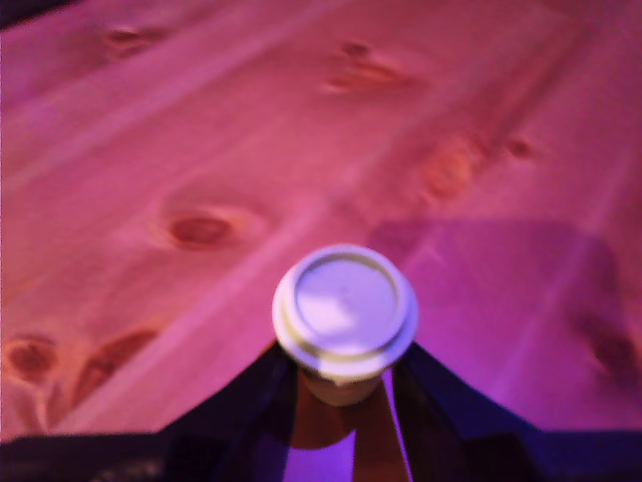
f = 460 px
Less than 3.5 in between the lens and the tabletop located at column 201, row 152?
no

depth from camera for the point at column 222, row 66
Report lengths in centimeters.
23.9 cm

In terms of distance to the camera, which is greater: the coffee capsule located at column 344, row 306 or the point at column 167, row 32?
the point at column 167, row 32

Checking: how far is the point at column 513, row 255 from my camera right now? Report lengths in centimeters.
17.5 cm

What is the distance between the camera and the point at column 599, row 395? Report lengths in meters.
0.143 m

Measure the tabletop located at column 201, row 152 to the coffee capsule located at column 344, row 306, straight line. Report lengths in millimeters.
119 mm

